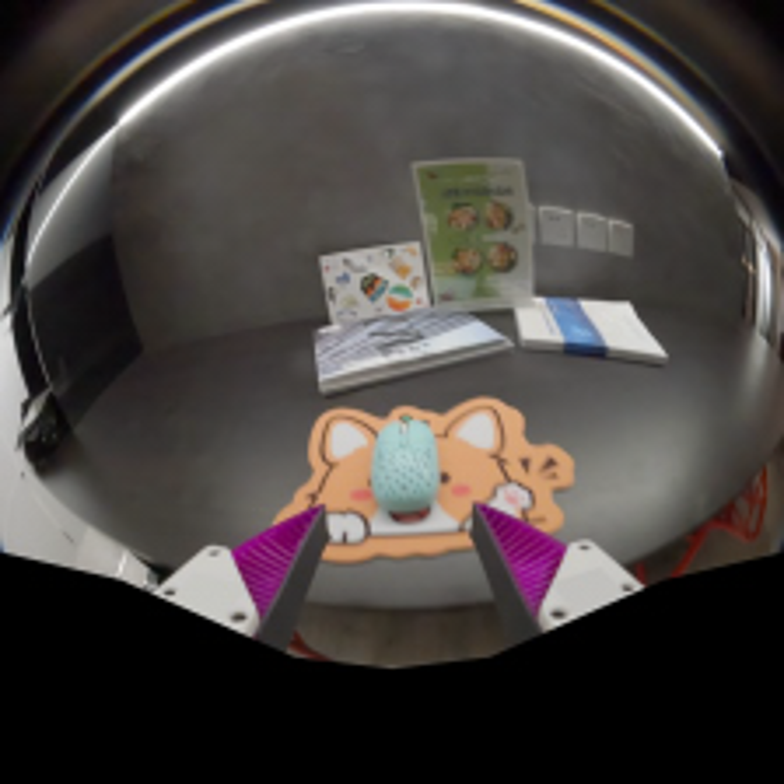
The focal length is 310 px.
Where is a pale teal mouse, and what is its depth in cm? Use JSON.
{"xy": [404, 474], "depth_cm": 24.2}
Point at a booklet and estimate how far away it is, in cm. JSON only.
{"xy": [474, 215], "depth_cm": 48.4}
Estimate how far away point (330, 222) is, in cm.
56.6
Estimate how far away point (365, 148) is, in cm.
47.3
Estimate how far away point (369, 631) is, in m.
0.86
